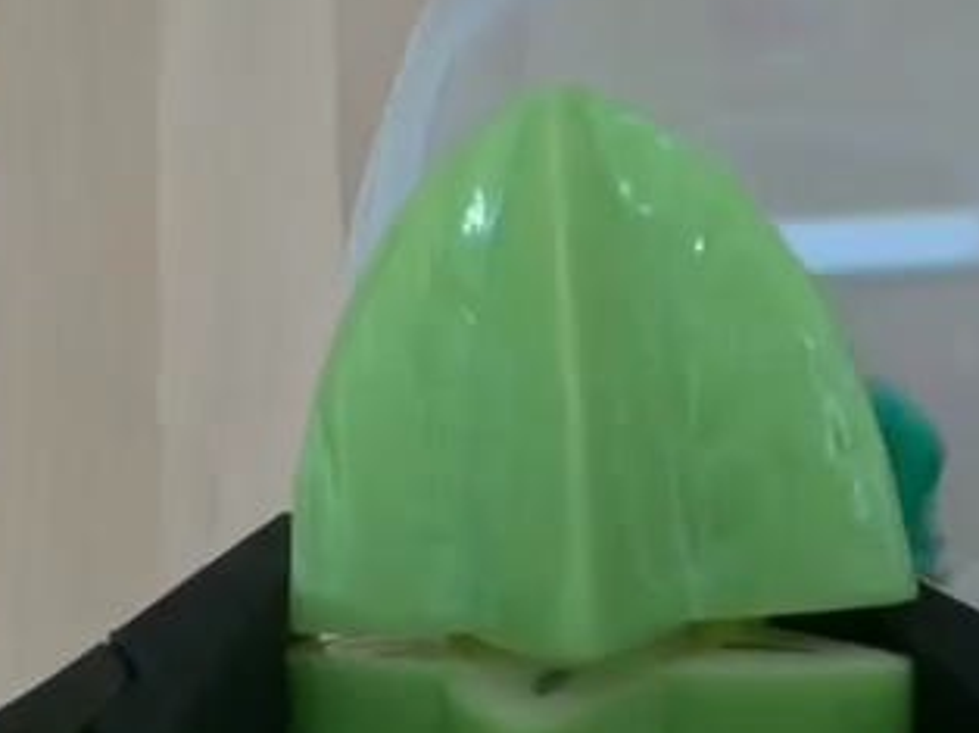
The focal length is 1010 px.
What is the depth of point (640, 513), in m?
0.078
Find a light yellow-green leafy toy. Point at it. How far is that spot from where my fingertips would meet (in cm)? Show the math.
Where the fingertips would meet: pixel (556, 573), depth ~ 11.0 cm
Light yellow-green leafy toy: pixel (597, 475), depth ~ 7.7 cm
Ahead = object depth - fingertip depth = 7.7 - 11.0 = -3.3 cm
Right of the fingertips ~ 0.0 cm
Down from the fingertips ~ -1.3 cm
Straight-line distance = sqrt(ahead**2 + right**2 + down**2) = sqrt((-3.3)**2 + 0.0**2 + (-1.3)**2) = 3.5 cm
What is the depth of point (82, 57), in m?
0.258
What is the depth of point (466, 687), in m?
0.076
